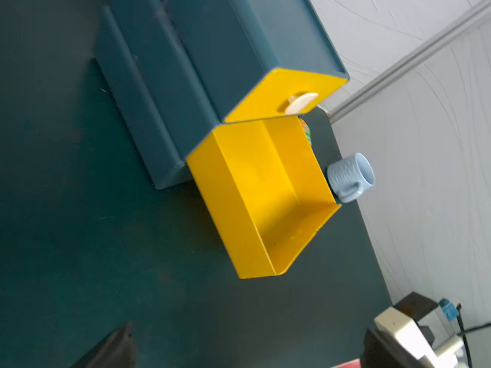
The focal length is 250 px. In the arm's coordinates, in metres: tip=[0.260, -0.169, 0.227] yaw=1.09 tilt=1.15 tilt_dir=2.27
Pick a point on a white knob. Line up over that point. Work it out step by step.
White knob: at (299, 102)
Going straight down, the gripper lands at: (102, 357)
Gap right in the picture ≈ 0.104 m
Gap up in the picture ≈ 0.238 m
Picture right, in the arm's axes = (cos(yaw), sin(yaw)) = (cos(1.09), sin(1.09)) = (0.462, 0.887)
Picture up, in the arm's axes = (-sin(yaw), cos(yaw)) = (-0.887, 0.462)
Move = gap right * picture right + gap up * picture up = 0.104 * (0.462, 0.887) + 0.238 * (-0.887, 0.462) = (-0.163, 0.202) m
New position = tip + move = (0.260, -0.169) + (-0.163, 0.202) = (0.097, 0.033) m
Distance to move = sqrt((-0.163)^2 + 0.202^2) = 0.260 m
Lined up to begin with (within 0.02 m)? 0.260 >= 0.02, so no
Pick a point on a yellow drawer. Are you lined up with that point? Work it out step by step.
Yellow drawer: at (257, 173)
Going straight down, the gripper lands at: (102, 357)
Gap right in the picture ≈ 0.133 m
Gap up in the picture ≈ 0.219 m
Picture right, in the arm's axes = (cos(yaw), sin(yaw)) = (cos(1.09), sin(1.09)) = (0.462, 0.887)
Picture up, in the arm's axes = (-sin(yaw), cos(yaw)) = (-0.887, 0.462)
Move = gap right * picture right + gap up * picture up = 0.133 * (0.462, 0.887) + 0.219 * (-0.887, 0.462) = (-0.133, 0.219) m
New position = tip + move = (0.260, -0.169) + (-0.133, 0.219) = (0.127, 0.050) m
Distance to move = sqrt((-0.133)^2 + 0.219^2) = 0.256 m
Lined up (within 0.02 m)? 0.256 >= 0.02, so no
